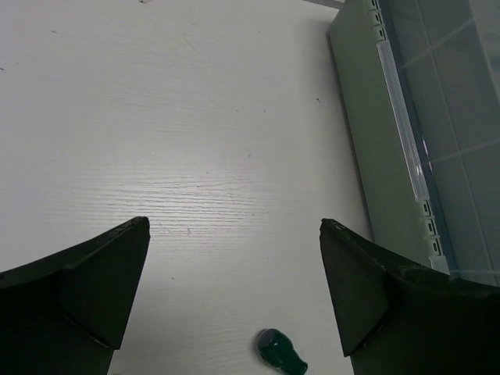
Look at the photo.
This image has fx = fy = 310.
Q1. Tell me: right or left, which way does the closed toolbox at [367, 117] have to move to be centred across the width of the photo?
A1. left

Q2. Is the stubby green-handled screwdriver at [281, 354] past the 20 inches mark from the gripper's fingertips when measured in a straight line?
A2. No.

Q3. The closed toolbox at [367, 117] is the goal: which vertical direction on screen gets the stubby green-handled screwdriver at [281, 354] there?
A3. up

